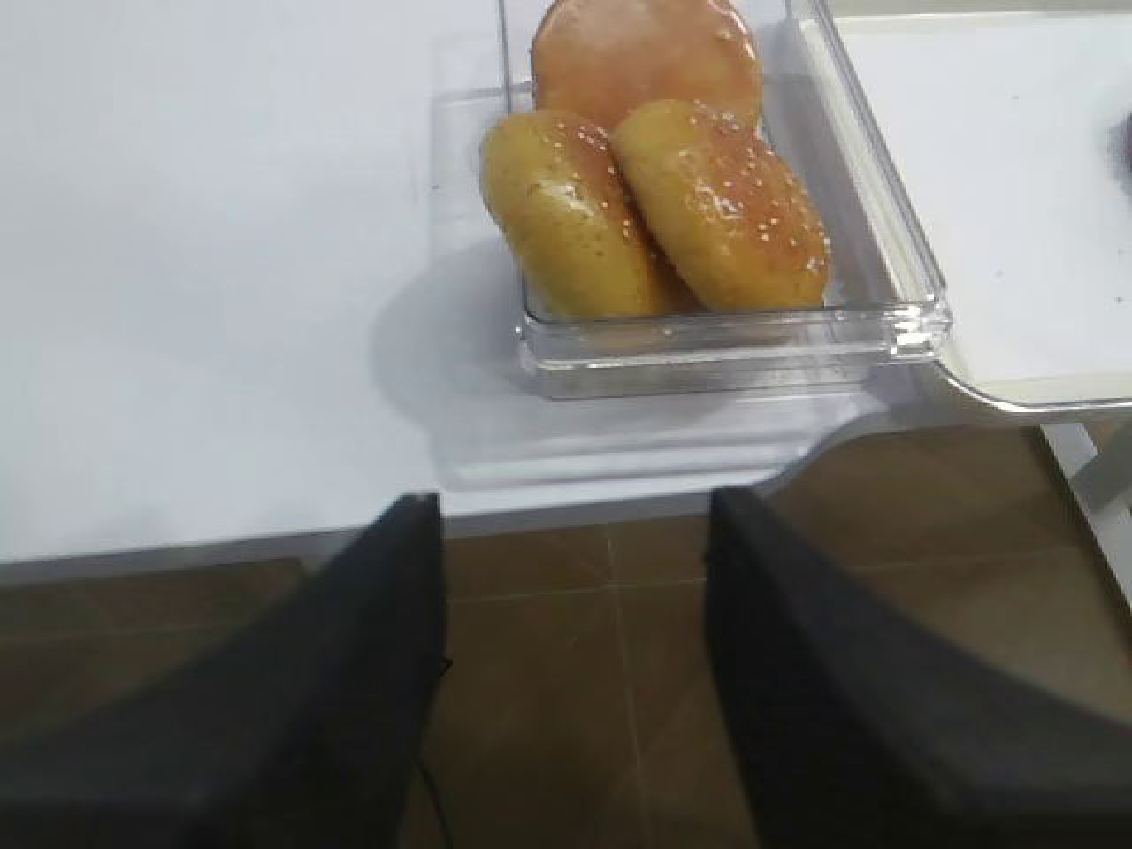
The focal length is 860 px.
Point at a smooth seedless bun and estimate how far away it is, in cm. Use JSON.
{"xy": [646, 59], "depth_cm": 34.6}
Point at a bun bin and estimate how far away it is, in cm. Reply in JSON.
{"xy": [885, 285], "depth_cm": 30.3}
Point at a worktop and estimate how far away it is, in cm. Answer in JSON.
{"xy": [214, 232], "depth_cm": 35.1}
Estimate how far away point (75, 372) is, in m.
0.31
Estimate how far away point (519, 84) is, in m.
0.40
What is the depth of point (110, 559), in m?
0.28
